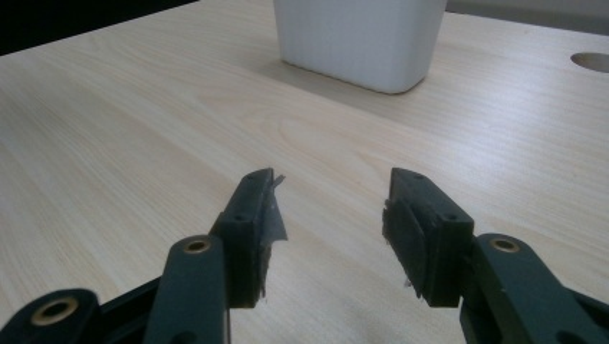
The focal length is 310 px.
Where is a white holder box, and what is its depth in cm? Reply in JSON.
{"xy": [359, 37], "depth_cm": 24.5}
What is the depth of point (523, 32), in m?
0.36
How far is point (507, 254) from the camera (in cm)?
6.5
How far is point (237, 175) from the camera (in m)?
0.20
